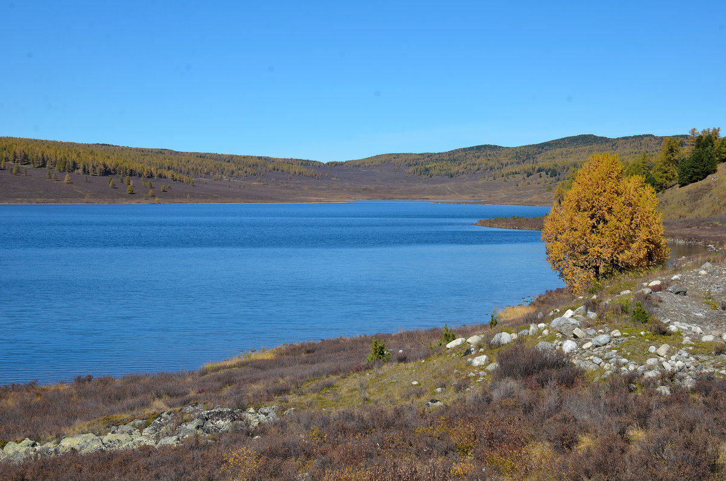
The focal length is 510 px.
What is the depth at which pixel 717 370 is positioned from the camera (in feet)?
34.4

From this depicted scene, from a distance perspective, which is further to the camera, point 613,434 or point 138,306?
point 138,306

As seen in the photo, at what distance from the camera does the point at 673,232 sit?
68.8 m

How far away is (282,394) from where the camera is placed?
14.2 m

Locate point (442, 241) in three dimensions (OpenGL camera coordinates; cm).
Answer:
(1196, -18, -7706)

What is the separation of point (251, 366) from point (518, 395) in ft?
36.3

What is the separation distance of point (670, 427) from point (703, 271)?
13904mm

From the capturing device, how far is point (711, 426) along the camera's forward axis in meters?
7.55

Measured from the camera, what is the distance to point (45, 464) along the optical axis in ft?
29.3

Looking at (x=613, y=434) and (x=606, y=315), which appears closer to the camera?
(x=613, y=434)

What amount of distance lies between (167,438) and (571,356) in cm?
945

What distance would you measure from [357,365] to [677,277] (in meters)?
12.0

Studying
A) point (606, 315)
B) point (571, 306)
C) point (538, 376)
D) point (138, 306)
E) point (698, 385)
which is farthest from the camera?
point (138, 306)

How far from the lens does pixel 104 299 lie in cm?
3378

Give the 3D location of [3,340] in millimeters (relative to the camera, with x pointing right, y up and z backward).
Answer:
(-16806, -4664, -23953)

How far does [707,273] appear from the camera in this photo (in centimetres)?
1858

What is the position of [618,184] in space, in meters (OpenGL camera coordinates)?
(12.18, 2.69, -24.48)

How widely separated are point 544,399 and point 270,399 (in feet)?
23.4

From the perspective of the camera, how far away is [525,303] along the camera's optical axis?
32375 millimetres

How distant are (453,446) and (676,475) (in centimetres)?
312

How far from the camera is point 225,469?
8164 mm

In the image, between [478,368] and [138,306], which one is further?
[138,306]

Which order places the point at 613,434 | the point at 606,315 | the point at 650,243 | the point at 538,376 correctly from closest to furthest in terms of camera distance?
the point at 613,434 < the point at 538,376 < the point at 606,315 < the point at 650,243
